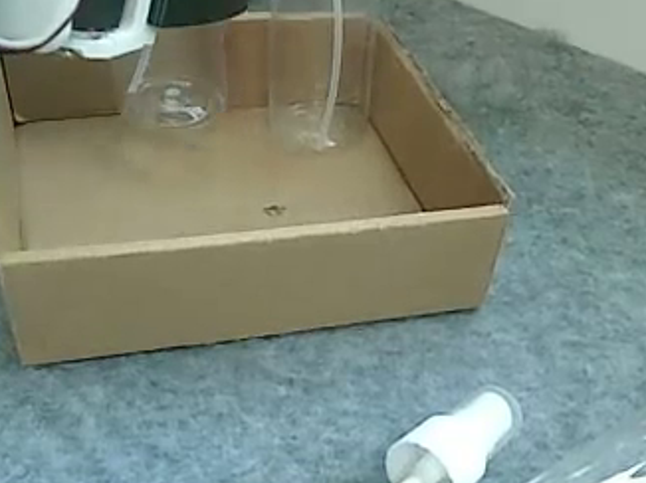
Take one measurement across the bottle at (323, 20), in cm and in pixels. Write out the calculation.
True span ≈ 4.0 cm
Edge pixels: (270, 20), (375, 20)
Span in the image = 375 - 270 = 105 px
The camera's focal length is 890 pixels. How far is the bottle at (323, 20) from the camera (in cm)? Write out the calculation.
Distance from the camera = focal length × true span / span in the image = 890 × 4.0 / 105 = 33.9 cm
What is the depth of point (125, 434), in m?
0.253
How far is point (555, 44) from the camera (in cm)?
46.5
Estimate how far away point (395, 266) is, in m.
0.276
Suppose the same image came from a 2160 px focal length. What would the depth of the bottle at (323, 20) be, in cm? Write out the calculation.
Distance from the camera = focal length × true span / span in the image = 2160 × 4.0 / 105 = 82.3 cm
